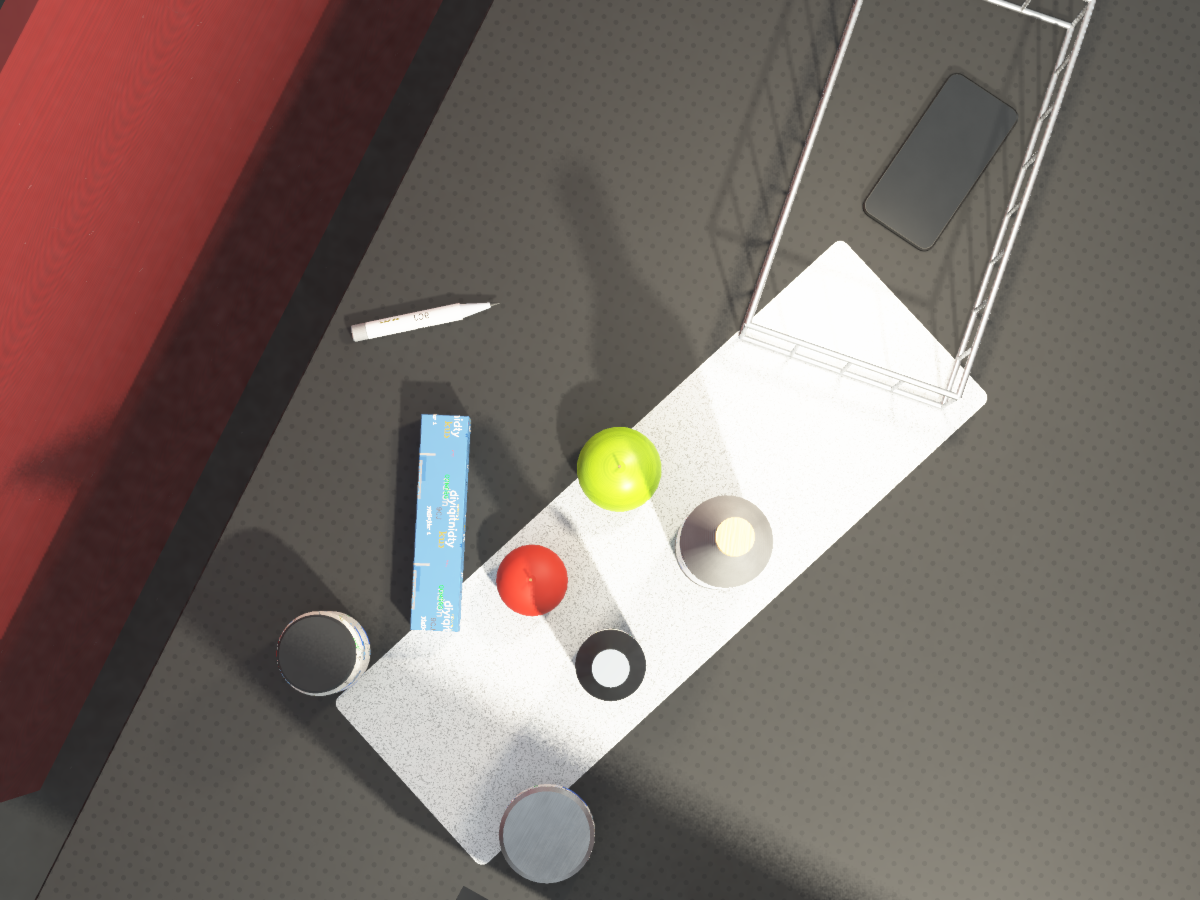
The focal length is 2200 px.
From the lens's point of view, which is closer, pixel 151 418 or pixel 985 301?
pixel 985 301

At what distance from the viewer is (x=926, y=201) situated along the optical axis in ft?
6.587

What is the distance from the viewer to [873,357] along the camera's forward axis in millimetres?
2006

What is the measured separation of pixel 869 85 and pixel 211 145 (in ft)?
2.012

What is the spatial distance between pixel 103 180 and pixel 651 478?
1.751 feet

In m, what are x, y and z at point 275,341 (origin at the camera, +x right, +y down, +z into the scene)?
(-0.401, -0.134, 2.718)

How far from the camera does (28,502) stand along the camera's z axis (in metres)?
2.029

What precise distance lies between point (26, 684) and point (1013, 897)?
1069 millimetres

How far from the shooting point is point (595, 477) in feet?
6.347

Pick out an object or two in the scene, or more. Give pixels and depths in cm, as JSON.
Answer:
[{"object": "bottle", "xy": [610, 665], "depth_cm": 175.7}, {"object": "box", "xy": [440, 523], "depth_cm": 195.9}]

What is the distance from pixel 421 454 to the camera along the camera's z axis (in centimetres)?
196.4

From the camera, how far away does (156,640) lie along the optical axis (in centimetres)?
269.2

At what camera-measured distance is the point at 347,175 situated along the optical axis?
2698mm

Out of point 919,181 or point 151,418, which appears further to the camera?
point 151,418

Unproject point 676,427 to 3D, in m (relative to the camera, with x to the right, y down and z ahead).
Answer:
(0.070, -0.021, 2.002)

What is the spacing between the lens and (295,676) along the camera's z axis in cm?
188.7

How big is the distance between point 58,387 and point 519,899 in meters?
0.614
